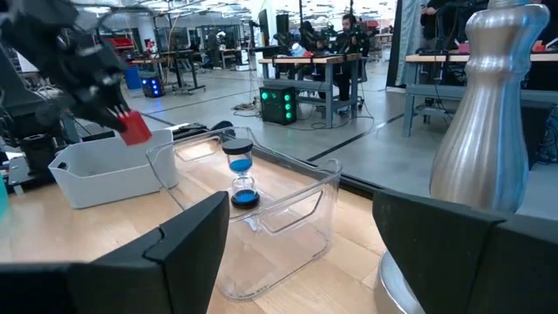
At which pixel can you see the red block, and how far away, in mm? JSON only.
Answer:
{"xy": [135, 128], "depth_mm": 496}

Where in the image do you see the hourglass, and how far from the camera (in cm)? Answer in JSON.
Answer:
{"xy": [240, 170], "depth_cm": 42.4}

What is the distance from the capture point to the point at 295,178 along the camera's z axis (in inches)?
20.73

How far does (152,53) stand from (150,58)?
0.077 m

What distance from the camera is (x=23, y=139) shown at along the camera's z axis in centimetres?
56.0

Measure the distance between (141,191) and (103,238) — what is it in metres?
0.132

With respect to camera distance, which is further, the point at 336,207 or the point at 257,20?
the point at 257,20

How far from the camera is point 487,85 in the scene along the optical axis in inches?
6.87

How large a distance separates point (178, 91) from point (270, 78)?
2.151 meters

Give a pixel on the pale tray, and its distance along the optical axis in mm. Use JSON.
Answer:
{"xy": [110, 174], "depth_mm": 484}

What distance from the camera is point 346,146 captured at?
2.842 m

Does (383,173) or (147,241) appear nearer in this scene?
(147,241)

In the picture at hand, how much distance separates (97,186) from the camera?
480 millimetres

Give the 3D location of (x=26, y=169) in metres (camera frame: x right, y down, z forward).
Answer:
(-0.535, 0.029, 0.596)

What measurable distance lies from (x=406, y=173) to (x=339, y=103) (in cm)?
153.7

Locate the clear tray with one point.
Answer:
(288, 217)

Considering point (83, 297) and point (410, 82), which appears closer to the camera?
point (83, 297)

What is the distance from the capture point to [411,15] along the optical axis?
4536 mm

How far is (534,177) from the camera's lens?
2060 mm

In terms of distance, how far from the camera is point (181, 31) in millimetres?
4707

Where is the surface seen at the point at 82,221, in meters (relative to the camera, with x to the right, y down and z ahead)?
(-0.310, 0.105, 0.444)
